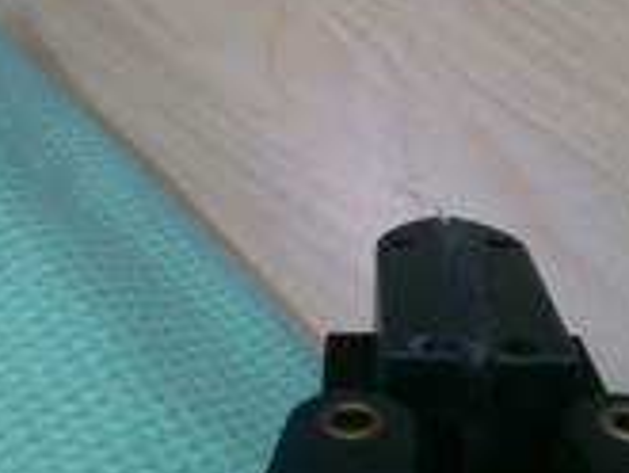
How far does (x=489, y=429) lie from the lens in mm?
73

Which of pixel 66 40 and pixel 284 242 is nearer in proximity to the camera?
pixel 284 242

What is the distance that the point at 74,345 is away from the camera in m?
0.115

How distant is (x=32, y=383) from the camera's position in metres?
0.112

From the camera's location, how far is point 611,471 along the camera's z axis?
0.201 feet

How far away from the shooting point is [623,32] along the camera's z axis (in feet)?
0.568

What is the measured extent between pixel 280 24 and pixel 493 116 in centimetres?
5.5

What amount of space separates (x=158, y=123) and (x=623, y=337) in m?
0.103

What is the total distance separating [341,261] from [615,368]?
51 mm

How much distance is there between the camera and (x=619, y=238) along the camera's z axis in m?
0.146

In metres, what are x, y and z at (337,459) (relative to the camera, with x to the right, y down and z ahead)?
(0.002, 0.017, 0.064)

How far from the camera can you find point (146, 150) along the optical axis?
17.4cm

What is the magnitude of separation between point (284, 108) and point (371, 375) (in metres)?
0.103

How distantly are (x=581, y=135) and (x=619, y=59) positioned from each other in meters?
0.022

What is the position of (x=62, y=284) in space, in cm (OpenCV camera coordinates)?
(-3.6, 0.7, 12.0)

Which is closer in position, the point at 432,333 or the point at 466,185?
the point at 432,333

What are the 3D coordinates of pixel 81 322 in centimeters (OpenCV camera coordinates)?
(-3.2, 1.2, 11.7)

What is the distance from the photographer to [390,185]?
0.525 ft

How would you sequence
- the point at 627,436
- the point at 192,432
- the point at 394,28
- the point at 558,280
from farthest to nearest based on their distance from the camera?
the point at 394,28, the point at 558,280, the point at 192,432, the point at 627,436

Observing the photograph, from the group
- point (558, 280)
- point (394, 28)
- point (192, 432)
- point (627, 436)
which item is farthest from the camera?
point (394, 28)

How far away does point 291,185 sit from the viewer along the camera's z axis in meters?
0.163

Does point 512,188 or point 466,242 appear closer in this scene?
point 466,242
